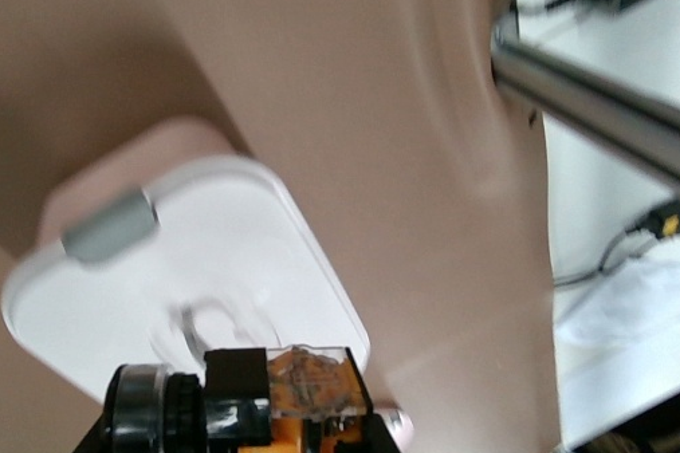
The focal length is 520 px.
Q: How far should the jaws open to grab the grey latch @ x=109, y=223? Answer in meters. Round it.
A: 0.03 m.
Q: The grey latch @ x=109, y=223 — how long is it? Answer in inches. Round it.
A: 3 in.
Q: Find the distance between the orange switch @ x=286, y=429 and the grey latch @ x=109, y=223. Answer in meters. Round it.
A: 0.26 m.
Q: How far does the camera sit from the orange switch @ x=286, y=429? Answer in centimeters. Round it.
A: 13 cm.
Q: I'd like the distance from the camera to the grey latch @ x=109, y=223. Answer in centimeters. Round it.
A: 35 cm.
